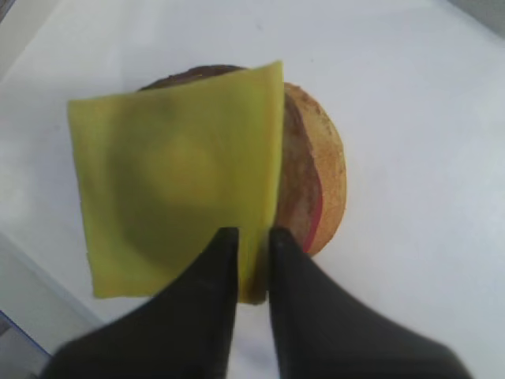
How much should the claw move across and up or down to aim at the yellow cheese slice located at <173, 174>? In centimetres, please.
Left by 3.0 cm and up by 1.7 cm
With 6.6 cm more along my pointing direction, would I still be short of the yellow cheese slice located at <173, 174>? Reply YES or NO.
NO
